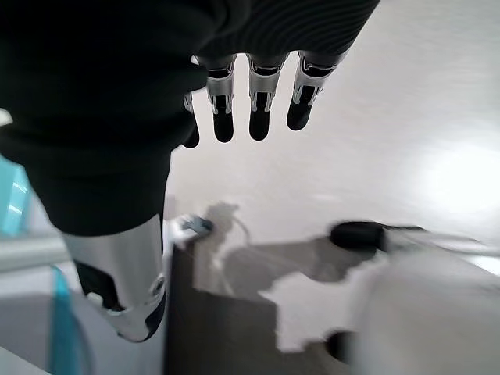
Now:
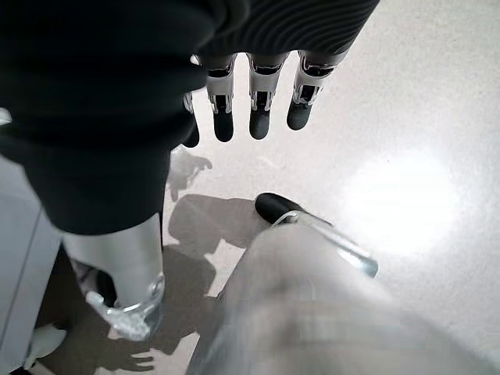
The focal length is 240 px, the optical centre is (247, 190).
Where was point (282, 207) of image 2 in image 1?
[357, 227]
